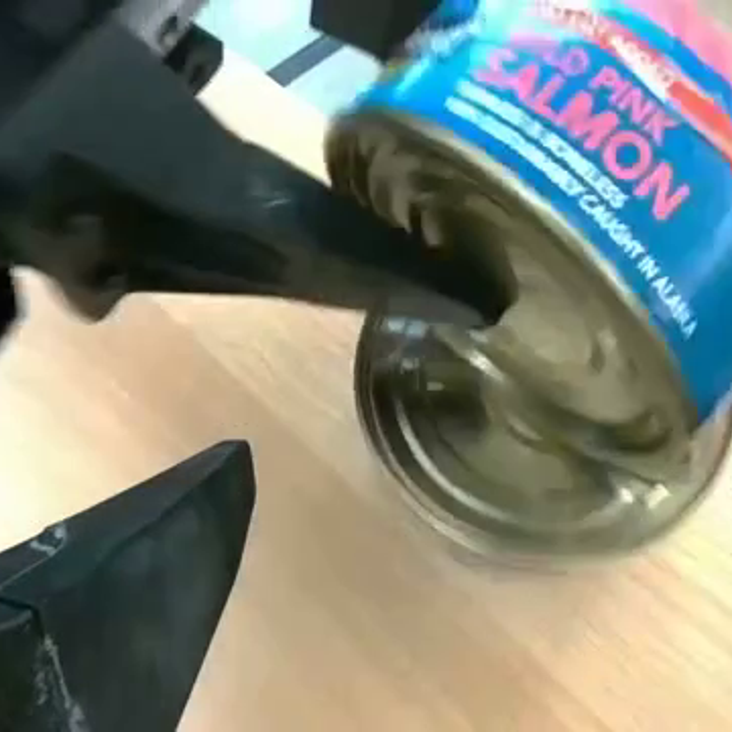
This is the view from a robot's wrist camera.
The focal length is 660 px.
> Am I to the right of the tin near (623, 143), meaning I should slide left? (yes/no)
no
